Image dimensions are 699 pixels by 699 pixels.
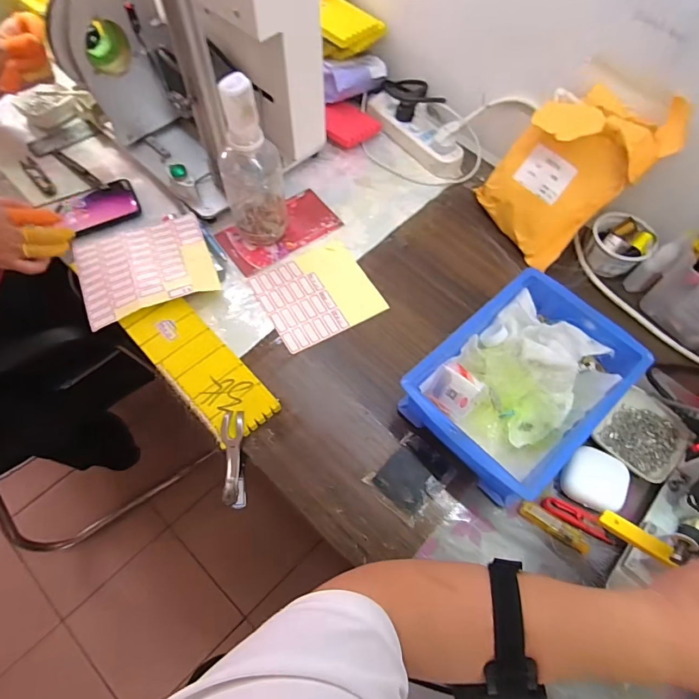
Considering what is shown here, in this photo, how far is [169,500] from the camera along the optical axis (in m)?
1.07

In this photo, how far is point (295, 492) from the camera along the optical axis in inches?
18.30

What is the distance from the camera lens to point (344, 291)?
60.5 centimetres

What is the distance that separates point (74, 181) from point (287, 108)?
13.96 inches

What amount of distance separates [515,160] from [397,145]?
0.22 metres

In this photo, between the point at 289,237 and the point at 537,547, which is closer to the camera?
the point at 537,547

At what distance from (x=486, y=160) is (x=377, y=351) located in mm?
399

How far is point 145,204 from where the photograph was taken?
0.68 metres

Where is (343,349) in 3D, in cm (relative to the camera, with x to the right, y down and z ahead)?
(-0.6, 0.6, 56.6)

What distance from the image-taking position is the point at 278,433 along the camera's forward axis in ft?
1.63

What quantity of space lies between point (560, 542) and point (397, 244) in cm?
45.0

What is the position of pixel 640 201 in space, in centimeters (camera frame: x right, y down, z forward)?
(39.4, -19.2, 60.0)

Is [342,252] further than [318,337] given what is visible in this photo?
Yes

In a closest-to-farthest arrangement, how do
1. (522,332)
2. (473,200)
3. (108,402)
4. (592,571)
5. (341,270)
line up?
(592,571) → (522,332) → (341,270) → (473,200) → (108,402)

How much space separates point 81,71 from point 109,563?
3.316ft

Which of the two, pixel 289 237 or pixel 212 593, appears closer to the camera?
pixel 289 237

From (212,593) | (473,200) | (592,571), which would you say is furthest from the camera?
(212,593)

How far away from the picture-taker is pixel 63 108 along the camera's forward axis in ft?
2.52

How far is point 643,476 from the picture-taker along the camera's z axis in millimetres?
457

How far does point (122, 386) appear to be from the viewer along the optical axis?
33.49 inches

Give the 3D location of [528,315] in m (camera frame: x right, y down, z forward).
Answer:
(0.222, -0.036, 0.534)

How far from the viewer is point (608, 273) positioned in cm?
61.4

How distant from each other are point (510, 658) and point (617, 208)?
0.61m
